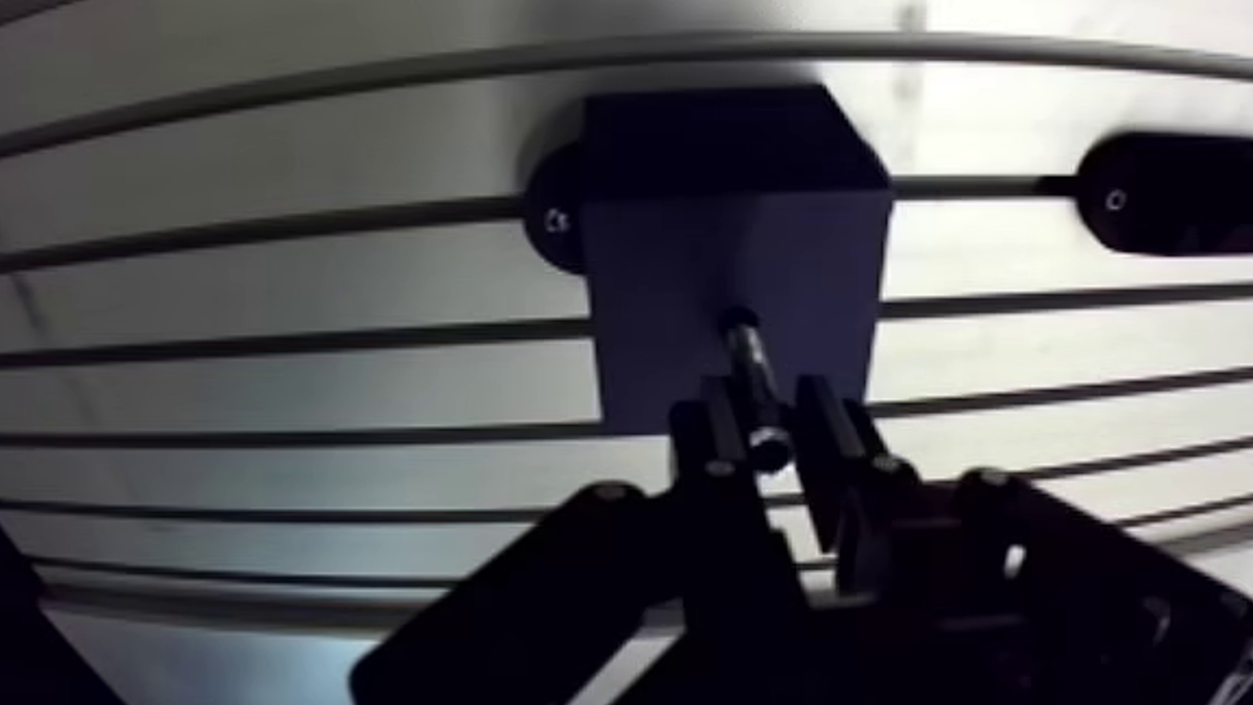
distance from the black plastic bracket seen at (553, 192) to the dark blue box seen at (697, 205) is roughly 0.07 meters
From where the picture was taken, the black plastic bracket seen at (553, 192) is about 0.25 meters away.
